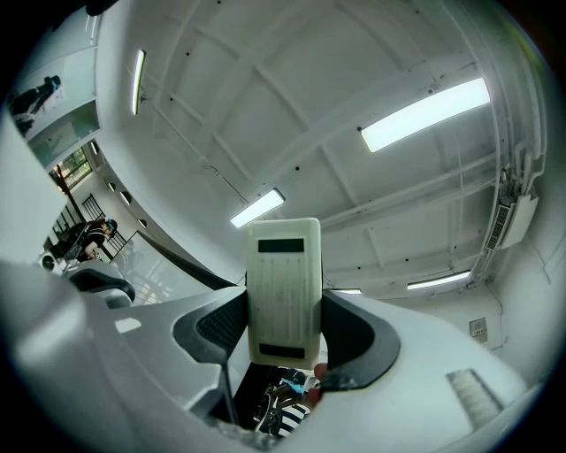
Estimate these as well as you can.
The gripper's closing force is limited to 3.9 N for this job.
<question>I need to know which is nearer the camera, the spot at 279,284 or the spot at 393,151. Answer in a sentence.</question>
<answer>Comparing the spot at 279,284 and the spot at 393,151, the smaller distance from the camera belongs to the spot at 279,284.</answer>
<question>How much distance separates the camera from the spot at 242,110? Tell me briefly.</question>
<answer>The spot at 242,110 is at a depth of 1.7 metres.</answer>
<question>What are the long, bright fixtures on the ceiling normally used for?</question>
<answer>They are normally used to illuminate the room.</answer>
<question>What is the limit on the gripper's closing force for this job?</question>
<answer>3.9 N</answer>
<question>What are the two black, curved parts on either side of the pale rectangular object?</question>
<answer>Gripper fingers</answer>
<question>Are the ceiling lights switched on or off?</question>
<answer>Switched on</answer>
